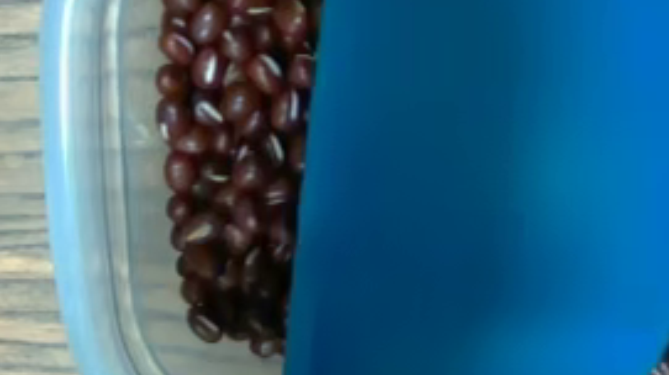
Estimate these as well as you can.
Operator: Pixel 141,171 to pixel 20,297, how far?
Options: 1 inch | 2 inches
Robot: 2 inches
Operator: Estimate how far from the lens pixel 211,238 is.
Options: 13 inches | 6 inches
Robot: 6 inches
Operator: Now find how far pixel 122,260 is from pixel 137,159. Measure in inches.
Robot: 1 inch.
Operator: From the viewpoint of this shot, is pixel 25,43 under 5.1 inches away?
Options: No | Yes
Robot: No
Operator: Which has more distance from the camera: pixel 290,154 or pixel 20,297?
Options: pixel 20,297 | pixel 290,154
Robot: pixel 20,297
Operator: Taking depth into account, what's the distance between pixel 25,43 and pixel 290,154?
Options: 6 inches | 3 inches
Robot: 3 inches
